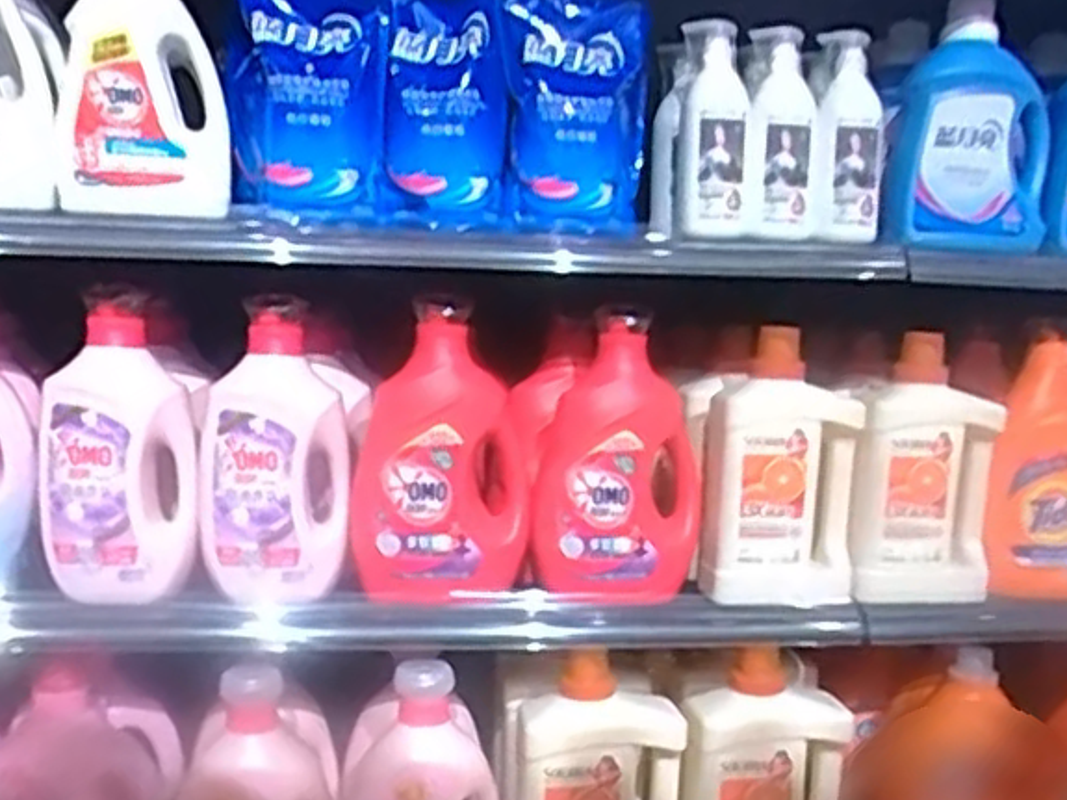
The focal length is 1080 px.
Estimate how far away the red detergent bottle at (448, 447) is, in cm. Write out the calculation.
Edge pixels: (440, 297), (438, 602)
Physical span ≈ 33.1 cm
Apparent span = √((440 − 438)² + (602 − 297)²) = 305 px
Depth = focal length × physical span ÷ apparent span = 1080 × 33.1 ÷ 305 = 117.2 cm
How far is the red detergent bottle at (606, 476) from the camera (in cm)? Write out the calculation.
Edge pixels: (617, 312), (617, 606)
Physical span ≈ 32.9 cm
Apparent span = 606 − 312 = 294 px
Depth = focal length × physical span ÷ apparent span = 1080 × 32.9 ÷ 294 = 120.9 cm
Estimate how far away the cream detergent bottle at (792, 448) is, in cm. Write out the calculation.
Edge pixels: (792, 326), (774, 606)
Physical span ≈ 32.2 cm
Apparent span = √((792 − 774)² + (606 − 326)²) = 281 px
Depth = focal length × physical span ÷ apparent span = 1080 × 32.2 ÷ 281 = 123.8 cm
